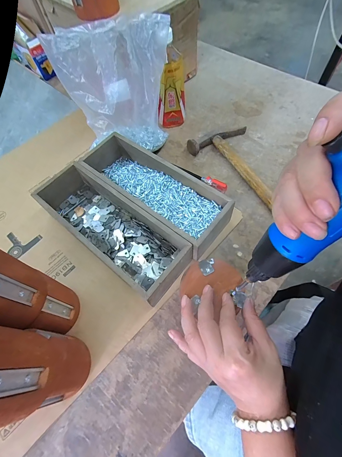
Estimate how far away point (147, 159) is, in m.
0.39
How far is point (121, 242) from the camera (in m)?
0.36
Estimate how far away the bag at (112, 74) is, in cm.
45.6
